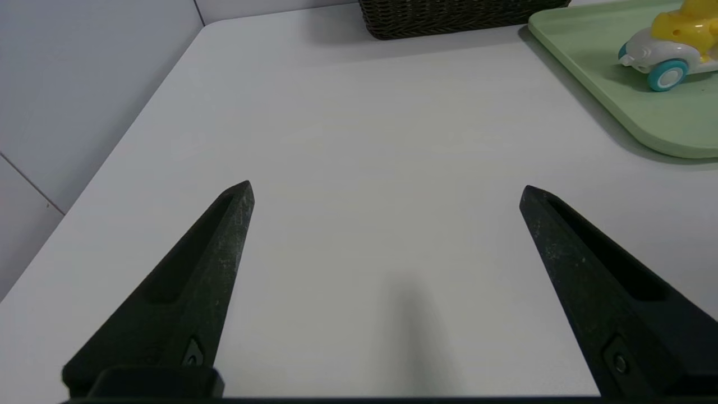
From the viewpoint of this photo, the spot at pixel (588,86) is 30.1 centimetres away.
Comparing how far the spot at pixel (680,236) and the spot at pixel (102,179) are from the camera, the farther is the spot at pixel (102,179).
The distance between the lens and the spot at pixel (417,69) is 37.2 centimetres.
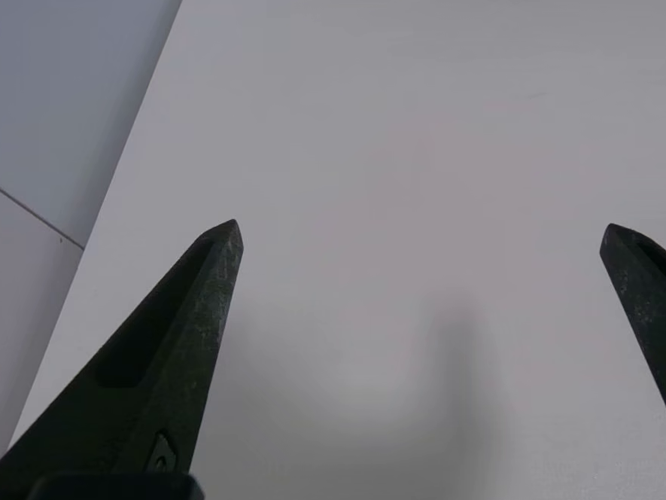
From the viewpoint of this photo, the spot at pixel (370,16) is 35.3 centimetres away.
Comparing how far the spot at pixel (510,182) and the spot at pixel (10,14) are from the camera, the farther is the spot at pixel (10,14).
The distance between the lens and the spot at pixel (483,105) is 27.6 centimetres.
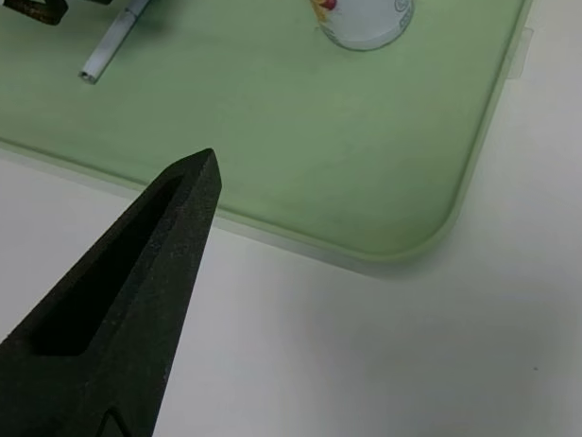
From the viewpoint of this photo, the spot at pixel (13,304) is 33.0 centimetres away.
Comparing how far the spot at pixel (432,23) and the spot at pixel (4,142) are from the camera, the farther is the spot at pixel (4,142).
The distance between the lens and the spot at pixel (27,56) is 39.2 centimetres.
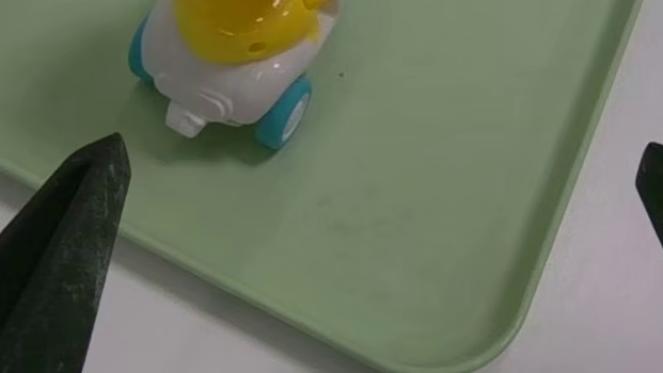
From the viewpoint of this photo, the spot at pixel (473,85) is 24.4 centimetres away.
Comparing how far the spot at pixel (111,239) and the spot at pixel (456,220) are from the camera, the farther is the spot at pixel (456,220).
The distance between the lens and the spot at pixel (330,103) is 23.6 centimetres.
